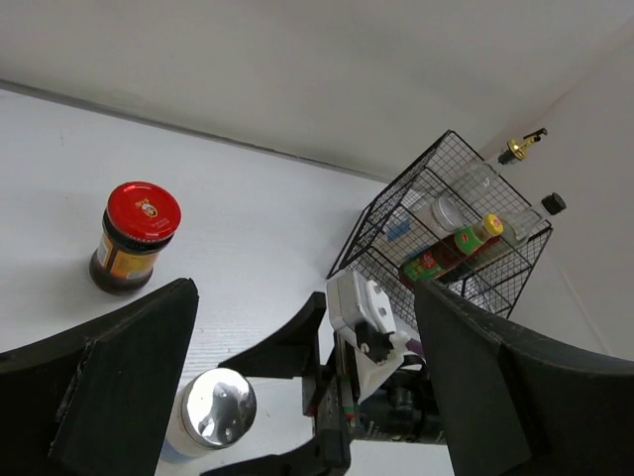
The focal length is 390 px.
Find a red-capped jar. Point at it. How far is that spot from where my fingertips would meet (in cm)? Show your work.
Where the fingertips would meet: pixel (304, 286), depth ≈ 14.9 cm
Red-capped jar: pixel (134, 239), depth ≈ 35.3 cm
Ahead = object depth - fingertip depth = 35.3 - 14.9 = 20.4 cm
Right of the fingertips ≈ -16.4 cm
Down from the fingertips ≈ -2.0 cm
Distance = sqrt(ahead^2 + right^2 + down^2) = sqrt(20.4^2 + (-16.4)^2 + (-2.0)^2) = 26.3 cm
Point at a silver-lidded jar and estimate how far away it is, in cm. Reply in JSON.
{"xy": [213, 409], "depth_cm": 28.9}
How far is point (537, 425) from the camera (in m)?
0.065
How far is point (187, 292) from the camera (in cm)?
13.9
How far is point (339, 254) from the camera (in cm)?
68.2
